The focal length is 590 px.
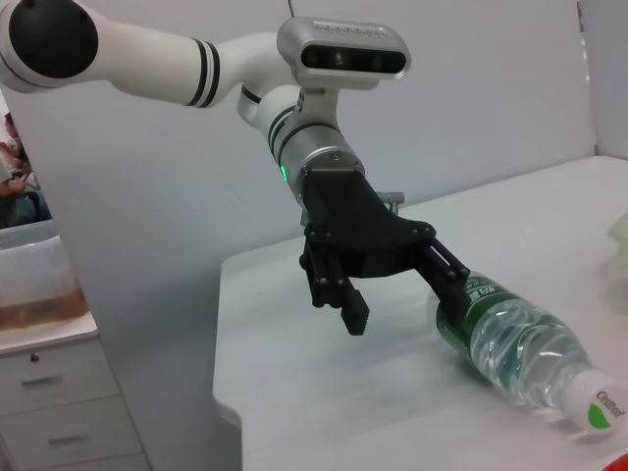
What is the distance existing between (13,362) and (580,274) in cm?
110.8

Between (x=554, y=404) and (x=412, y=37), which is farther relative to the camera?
(x=412, y=37)

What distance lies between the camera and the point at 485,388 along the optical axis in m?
0.423

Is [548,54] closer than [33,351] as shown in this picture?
Yes

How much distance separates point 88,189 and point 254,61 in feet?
1.396

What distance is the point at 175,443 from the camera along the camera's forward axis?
3.163 feet

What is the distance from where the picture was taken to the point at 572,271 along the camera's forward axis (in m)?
0.566

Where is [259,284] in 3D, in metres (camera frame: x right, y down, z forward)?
(-0.076, 0.059, 0.741)

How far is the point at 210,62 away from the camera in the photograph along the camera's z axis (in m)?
0.494

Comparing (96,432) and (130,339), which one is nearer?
(130,339)

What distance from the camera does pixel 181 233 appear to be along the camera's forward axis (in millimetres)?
875

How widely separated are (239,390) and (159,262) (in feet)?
1.390

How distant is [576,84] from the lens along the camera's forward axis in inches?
35.27

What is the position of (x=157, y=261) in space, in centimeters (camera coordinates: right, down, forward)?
(-24.1, 3.6, 88.1)

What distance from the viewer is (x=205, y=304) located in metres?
0.908

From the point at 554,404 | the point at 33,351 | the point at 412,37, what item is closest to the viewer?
the point at 554,404

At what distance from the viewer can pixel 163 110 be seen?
82.7cm

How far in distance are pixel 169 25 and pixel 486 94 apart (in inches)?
18.18

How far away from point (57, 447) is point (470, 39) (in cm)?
114.8

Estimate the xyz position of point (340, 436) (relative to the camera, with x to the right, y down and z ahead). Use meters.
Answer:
(0.014, 0.137, 0.410)

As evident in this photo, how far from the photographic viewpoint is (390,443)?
1.281 feet

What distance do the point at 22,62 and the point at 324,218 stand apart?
0.231m

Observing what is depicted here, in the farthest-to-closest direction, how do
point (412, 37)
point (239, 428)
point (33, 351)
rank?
point (33, 351)
point (412, 37)
point (239, 428)
